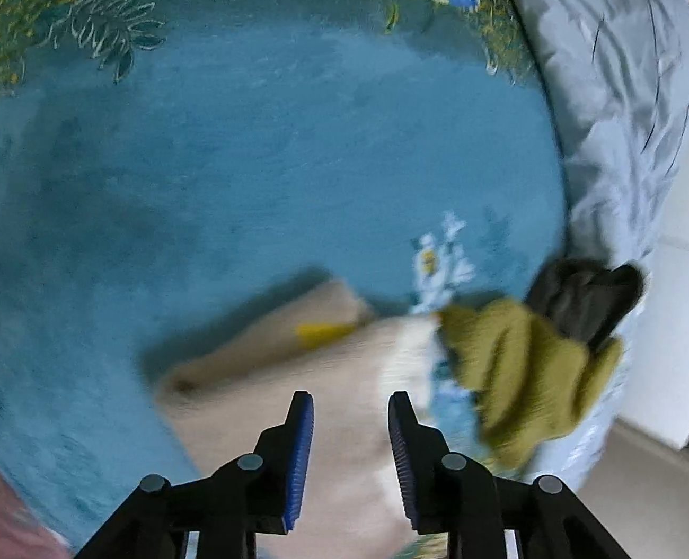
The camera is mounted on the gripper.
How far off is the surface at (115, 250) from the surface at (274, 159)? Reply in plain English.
A straight line from the surface at (274, 159) to the surface at (115, 250) would be 116 mm long.
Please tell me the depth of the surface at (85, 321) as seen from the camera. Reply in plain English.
From the viewpoint of this photo, the surface at (85, 321) is 153 mm away.
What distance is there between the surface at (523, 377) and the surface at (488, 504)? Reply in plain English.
The direct distance between the surface at (523, 377) and the surface at (488, 504) works out to 395 mm.
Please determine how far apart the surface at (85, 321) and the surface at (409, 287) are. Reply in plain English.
Taking depth into account, the surface at (85, 321) and the surface at (409, 287) are 253 mm apart.
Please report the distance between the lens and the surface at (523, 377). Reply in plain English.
Measured from the camera, the surface at (523, 377) is 376 mm away.
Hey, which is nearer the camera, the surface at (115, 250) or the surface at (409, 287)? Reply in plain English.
Out of the surface at (115, 250) and the surface at (409, 287), closest to the camera is the surface at (115, 250).
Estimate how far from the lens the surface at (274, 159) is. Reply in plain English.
The distance from the camera to the surface at (274, 159) is 202 mm.
